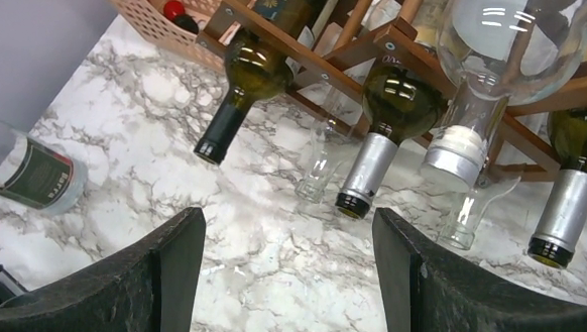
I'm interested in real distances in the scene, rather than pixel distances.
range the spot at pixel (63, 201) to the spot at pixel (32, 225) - 8.1 cm
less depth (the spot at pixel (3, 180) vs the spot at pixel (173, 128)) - The spot at pixel (3, 180)
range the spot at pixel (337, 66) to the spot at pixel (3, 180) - 44.8 cm
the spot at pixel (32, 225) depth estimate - 66.7 cm
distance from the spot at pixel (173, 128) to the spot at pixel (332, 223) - 28.9 cm
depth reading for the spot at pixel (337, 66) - 40.3 cm
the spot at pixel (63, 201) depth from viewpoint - 63.3 cm
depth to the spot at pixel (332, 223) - 51.4 cm
